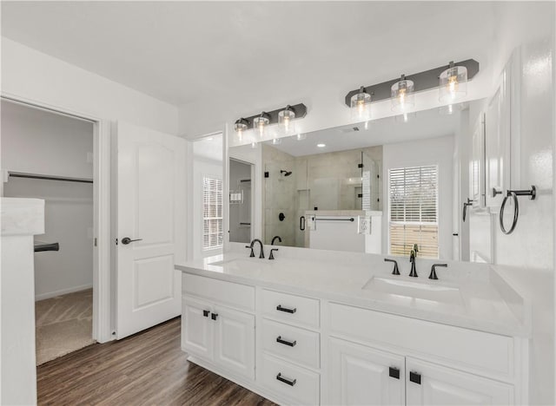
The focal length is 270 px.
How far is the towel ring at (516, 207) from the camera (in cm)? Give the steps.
Edges: (533, 185), (502, 231)
Physical size ≈ 21.3 cm
Size in the image = √((533 - 502)² + (231 - 185)²) = 55 px
Depth = focal length × physical size / size in the image = 270 × 21.3 / 55 = 104.6 cm
